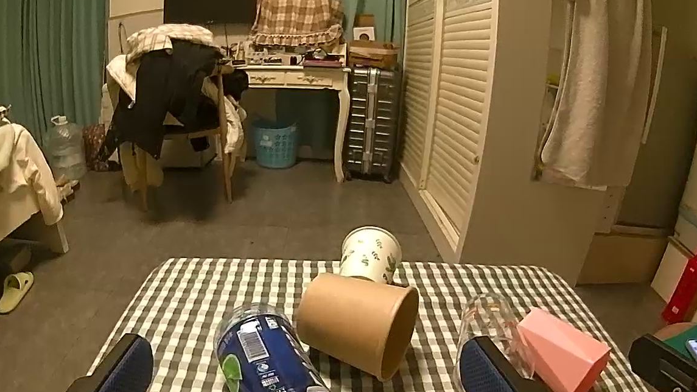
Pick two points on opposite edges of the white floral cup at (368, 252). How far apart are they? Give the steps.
True size ≈ 6.9 cm
Endpoints: (341, 248), (401, 258)
Size in the image = √((401 − 341)² + (258 − 248)²) = 61 px
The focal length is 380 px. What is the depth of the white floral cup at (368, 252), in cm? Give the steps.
Depth = focal length × true size ÷ size in the image = 380 × 6.9 ÷ 61 = 43.0 cm
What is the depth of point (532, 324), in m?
0.31
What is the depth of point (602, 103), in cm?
89.2
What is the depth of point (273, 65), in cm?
205.5
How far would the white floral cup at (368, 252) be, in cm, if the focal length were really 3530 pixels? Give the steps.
Depth = focal length × true size ÷ size in the image = 3530 × 6.9 ÷ 61 = 399.3 cm
